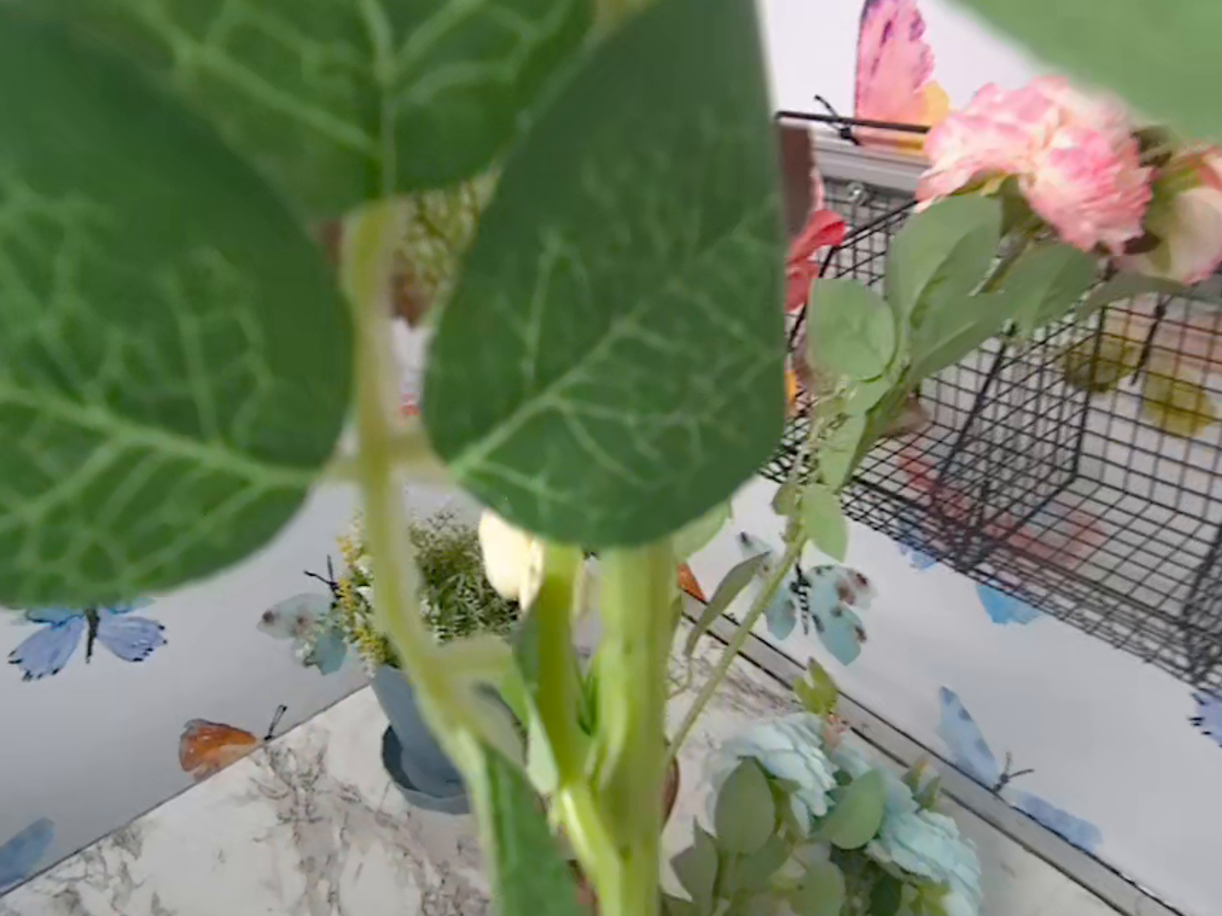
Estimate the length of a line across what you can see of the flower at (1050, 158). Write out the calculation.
True size: about 7.1 cm
Edges: (934, 126), (1149, 186)
Size in the image = sqrt((1149 - 934)^2 + (186 - 126)^2) = 223 px
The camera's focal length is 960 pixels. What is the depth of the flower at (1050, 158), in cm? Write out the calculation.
Depth = focal length * true size / size in the image = 960 * 7.1 / 223 = 30.6 cm
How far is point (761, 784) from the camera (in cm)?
56.2
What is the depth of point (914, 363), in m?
0.360
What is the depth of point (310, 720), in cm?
83.0
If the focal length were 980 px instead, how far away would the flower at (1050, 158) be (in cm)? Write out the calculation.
Depth = focal length * true size / size in the image = 980 * 7.1 / 223 = 31.2 cm
